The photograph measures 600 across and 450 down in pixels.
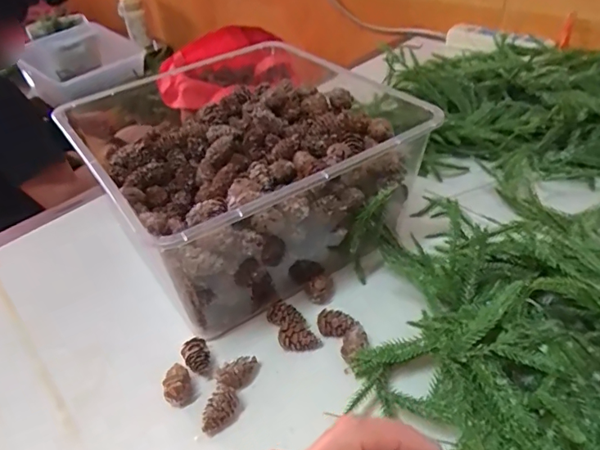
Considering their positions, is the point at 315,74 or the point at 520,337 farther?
the point at 315,74

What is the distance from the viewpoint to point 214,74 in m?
1.17

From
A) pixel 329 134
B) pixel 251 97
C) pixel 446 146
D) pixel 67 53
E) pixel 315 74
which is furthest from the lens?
pixel 67 53

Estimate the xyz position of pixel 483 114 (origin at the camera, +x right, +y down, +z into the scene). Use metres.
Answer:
(0.246, -0.149, 0.658)

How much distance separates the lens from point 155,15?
5.369 ft

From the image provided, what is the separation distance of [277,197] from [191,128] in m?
0.22

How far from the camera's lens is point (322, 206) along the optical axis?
1.381 feet

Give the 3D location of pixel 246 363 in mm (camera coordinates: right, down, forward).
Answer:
(-45, 116, 398)

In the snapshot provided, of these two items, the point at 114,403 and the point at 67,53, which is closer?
the point at 114,403

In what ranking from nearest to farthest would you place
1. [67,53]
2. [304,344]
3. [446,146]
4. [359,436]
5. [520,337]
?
[359,436], [520,337], [304,344], [446,146], [67,53]

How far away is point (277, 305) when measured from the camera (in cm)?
43.8

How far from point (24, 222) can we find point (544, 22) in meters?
0.98

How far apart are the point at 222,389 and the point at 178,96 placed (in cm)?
96.3

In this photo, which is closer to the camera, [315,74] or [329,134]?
[329,134]

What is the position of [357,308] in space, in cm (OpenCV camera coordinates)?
(5.6, 8.2, 47.4)

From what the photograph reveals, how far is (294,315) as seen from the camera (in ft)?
1.42

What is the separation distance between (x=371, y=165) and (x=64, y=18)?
152.6 centimetres

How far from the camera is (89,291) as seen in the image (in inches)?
23.20

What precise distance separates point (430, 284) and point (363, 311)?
0.08 metres

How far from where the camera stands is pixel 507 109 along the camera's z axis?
2.149 feet

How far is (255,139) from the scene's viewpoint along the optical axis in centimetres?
49.8

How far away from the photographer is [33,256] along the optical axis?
0.56 meters

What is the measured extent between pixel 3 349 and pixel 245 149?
0.31 metres
